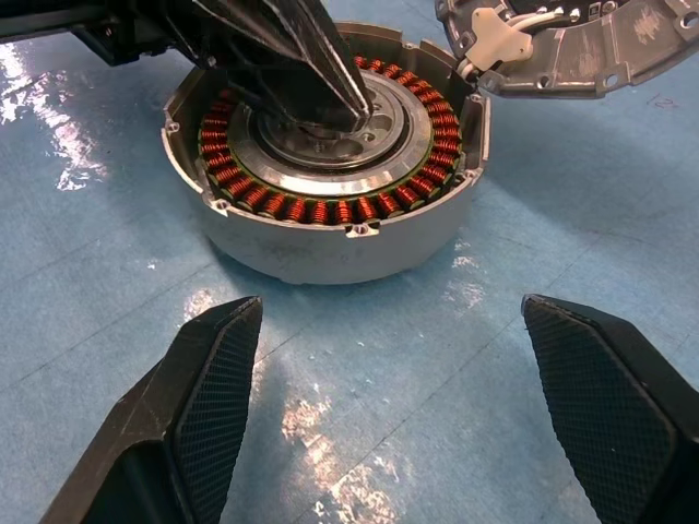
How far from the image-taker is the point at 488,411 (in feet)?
0.383

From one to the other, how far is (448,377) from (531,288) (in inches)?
1.64

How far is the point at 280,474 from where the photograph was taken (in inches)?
4.27

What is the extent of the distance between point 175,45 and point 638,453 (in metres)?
0.144

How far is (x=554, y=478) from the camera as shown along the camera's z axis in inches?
4.24

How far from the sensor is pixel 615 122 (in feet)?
0.592

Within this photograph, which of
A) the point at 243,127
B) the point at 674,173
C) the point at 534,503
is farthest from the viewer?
the point at 674,173

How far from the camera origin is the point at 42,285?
0.139 meters

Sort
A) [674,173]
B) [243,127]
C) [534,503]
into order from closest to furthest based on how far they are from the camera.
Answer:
[534,503]
[243,127]
[674,173]

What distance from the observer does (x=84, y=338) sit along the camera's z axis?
0.422 feet

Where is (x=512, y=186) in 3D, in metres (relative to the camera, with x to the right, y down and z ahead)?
(0.063, -0.029, 0.161)

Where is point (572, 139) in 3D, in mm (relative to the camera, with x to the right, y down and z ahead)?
(94, -51, 175)

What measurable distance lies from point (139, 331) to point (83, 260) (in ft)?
0.120

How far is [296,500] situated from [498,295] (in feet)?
0.273

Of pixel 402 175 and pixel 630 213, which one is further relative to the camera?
pixel 630 213

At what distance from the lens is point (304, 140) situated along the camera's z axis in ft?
0.426

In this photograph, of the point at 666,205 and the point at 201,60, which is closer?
the point at 201,60

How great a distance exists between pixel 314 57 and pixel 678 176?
15.0 centimetres

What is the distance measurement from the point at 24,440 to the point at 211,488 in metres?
0.078

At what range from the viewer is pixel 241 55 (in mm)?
111

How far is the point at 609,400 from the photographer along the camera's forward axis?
0.070 metres

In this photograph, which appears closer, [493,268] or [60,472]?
[60,472]

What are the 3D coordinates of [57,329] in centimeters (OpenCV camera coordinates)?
(-8.8, 2.0, 13.1)
